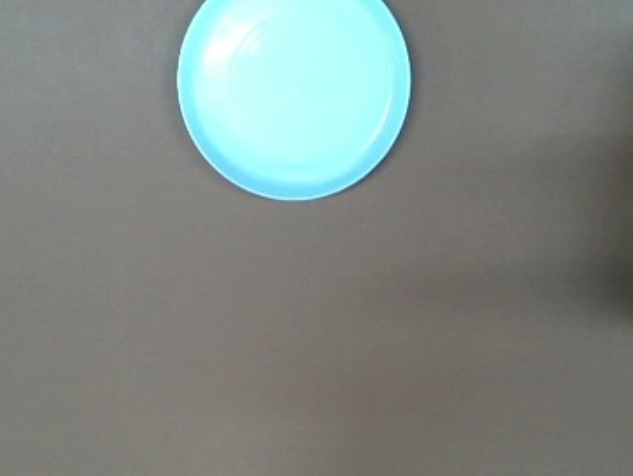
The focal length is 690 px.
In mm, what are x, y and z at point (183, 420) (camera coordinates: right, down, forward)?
(-126, 171, 635)

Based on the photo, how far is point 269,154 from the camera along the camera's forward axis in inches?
22.61

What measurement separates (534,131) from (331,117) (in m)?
0.168

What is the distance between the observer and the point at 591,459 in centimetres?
63.3

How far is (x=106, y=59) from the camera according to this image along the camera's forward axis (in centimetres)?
56.6

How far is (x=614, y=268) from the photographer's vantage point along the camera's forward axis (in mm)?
594

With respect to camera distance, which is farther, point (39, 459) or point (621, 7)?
point (39, 459)

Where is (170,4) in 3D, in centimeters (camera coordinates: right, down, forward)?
(-11.7, -18.7, 55.6)

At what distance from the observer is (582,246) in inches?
23.25

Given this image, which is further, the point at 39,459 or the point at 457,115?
the point at 39,459

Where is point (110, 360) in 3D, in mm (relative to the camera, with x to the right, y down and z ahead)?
(-190, 113, 624)

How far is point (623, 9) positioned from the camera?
549mm

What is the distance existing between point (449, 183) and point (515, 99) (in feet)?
0.277

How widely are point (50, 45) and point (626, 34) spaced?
1.526 feet

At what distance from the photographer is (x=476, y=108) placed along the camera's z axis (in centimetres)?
56.8

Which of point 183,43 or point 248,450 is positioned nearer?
point 183,43

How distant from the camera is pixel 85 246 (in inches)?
23.67

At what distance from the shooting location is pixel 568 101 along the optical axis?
56.5 cm

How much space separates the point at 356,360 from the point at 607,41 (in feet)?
1.104

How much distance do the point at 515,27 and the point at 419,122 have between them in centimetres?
10.4

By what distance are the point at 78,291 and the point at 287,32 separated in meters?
0.289
